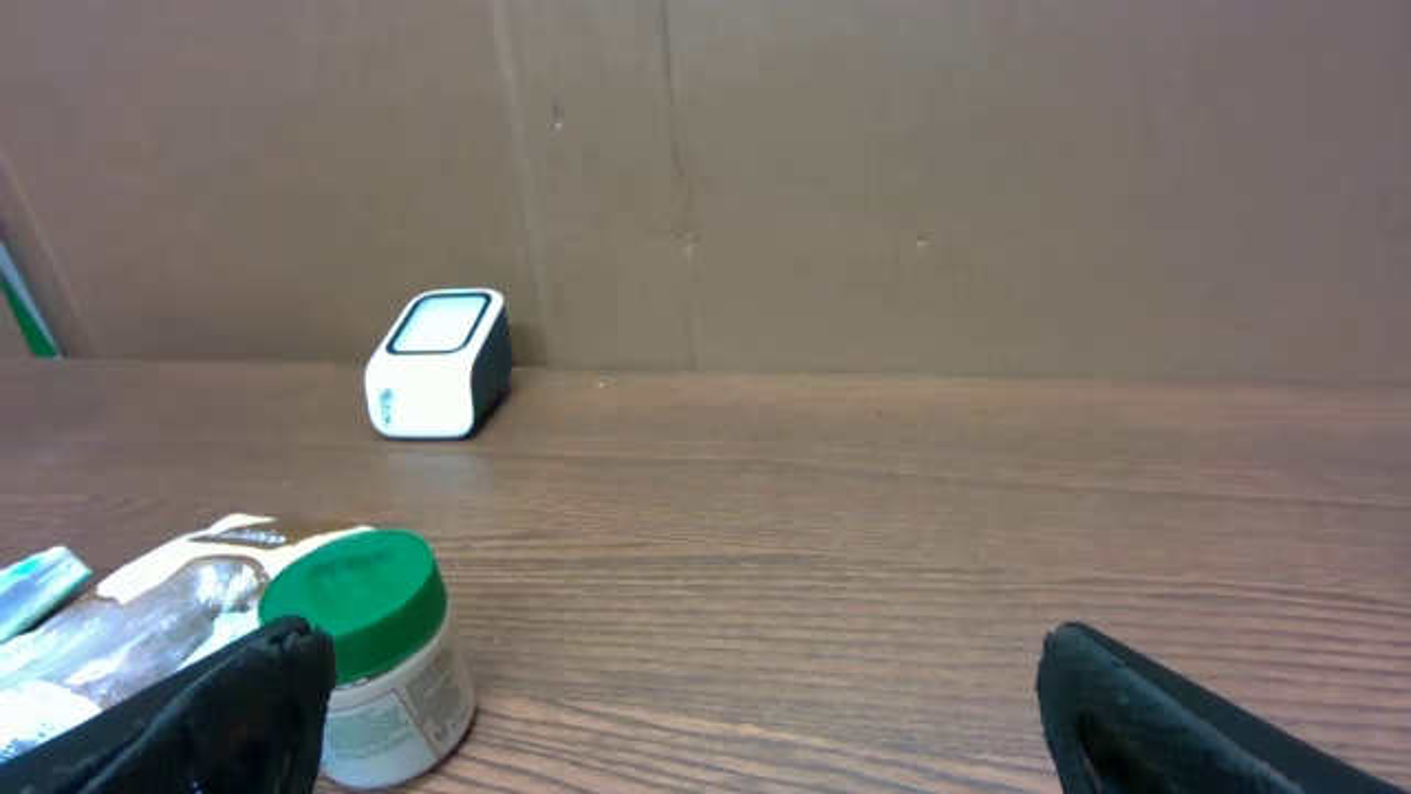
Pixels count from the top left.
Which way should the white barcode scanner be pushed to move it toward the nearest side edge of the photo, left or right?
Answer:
Left
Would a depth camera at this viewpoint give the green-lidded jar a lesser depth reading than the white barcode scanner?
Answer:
Yes
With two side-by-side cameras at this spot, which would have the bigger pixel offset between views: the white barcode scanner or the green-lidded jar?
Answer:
The green-lidded jar
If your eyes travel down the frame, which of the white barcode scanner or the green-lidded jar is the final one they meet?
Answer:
The green-lidded jar
